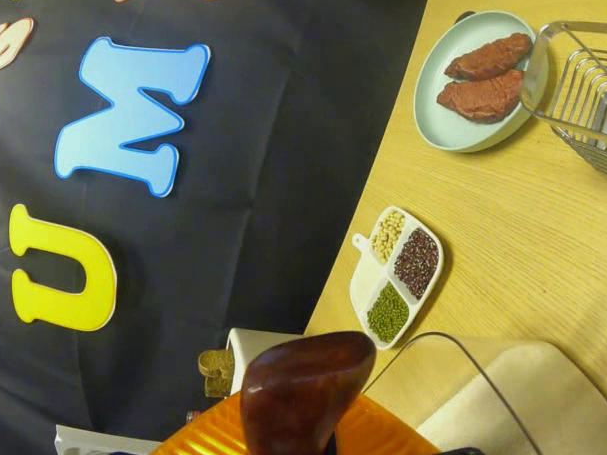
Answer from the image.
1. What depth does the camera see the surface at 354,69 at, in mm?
543
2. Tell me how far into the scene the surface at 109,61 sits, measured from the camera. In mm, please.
484
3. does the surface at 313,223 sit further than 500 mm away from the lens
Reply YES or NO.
YES
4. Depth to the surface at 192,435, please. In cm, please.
8.2
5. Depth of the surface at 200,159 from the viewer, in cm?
56.0
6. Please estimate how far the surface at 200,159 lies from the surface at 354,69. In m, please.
0.350
